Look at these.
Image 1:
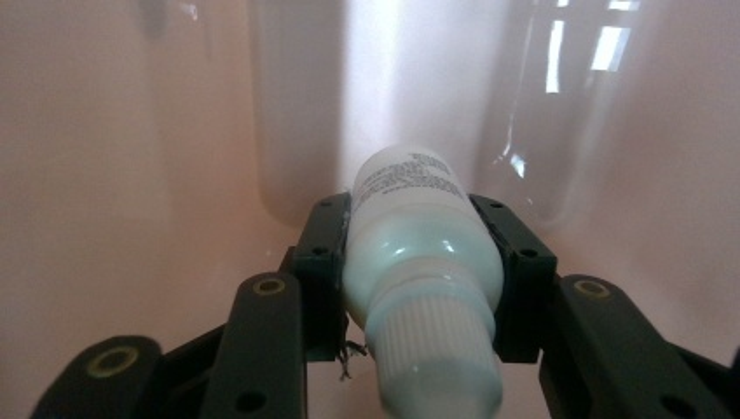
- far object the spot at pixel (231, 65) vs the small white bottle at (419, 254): The spot at pixel (231, 65).
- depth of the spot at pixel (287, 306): 0.066 metres.
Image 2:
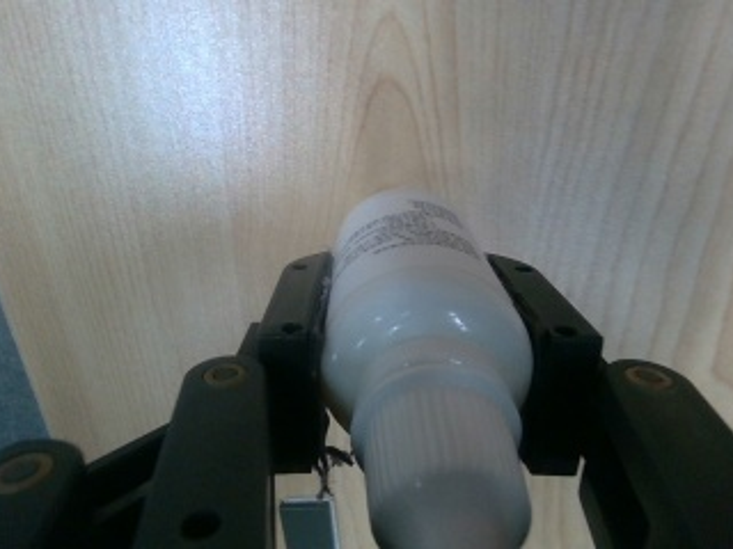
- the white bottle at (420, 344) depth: 0.070 metres.
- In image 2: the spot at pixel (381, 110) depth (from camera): 0.136 metres.
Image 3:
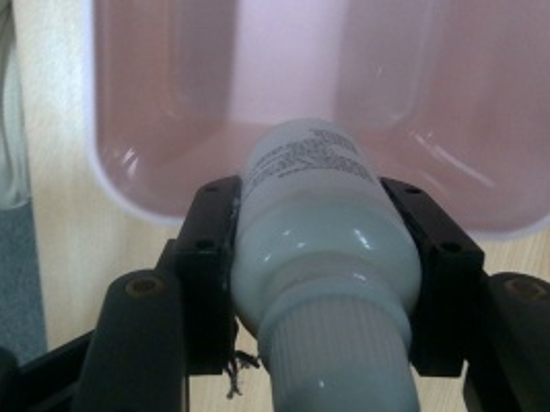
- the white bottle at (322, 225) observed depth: 0.073 metres.
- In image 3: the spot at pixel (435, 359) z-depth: 0.081 metres.
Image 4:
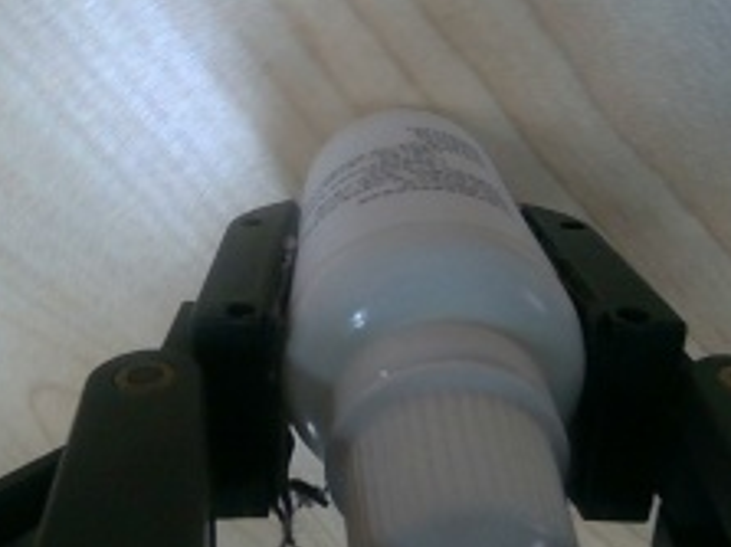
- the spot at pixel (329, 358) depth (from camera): 0.073 metres.
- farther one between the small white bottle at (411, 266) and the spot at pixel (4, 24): The spot at pixel (4, 24).
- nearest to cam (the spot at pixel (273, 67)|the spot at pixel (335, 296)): The spot at pixel (335, 296).
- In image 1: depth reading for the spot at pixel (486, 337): 0.062 metres.
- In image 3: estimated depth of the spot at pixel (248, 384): 0.336 metres.
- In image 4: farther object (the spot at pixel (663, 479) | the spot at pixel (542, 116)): The spot at pixel (542, 116).
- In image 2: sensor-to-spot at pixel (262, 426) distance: 0.062 metres.
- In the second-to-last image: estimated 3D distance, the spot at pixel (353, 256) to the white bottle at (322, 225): 0.007 metres.
